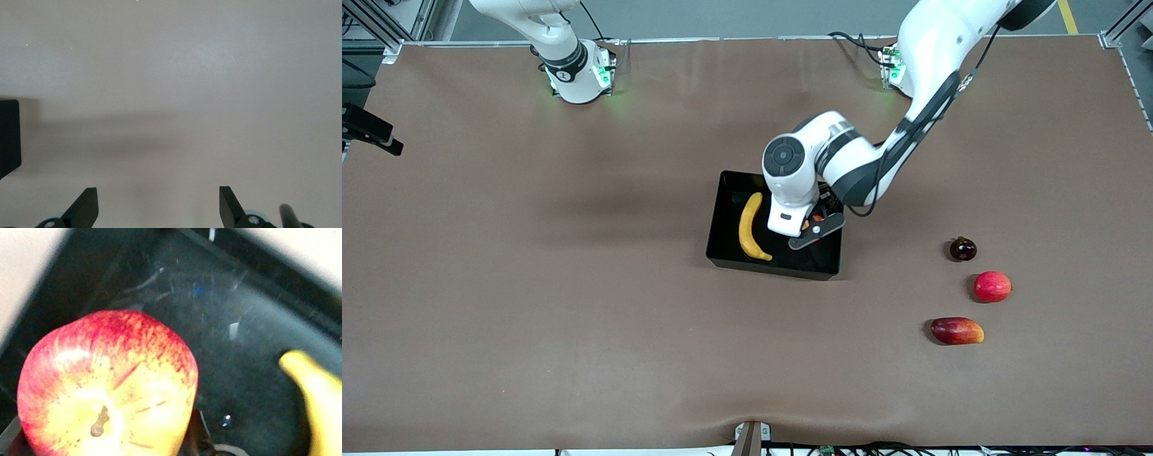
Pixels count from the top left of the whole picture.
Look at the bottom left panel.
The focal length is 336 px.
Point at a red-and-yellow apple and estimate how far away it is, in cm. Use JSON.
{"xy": [108, 402], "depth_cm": 11.3}
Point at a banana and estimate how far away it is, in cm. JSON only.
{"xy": [339, 431], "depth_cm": 22.1}
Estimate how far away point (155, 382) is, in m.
0.11
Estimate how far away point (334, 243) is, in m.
0.24
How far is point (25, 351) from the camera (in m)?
0.24
